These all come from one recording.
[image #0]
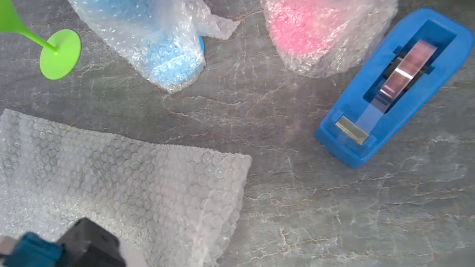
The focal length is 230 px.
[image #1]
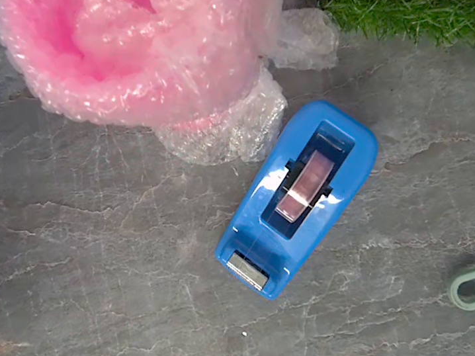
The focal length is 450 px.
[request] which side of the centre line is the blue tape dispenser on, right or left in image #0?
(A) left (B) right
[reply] B
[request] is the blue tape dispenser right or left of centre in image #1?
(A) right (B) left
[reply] A
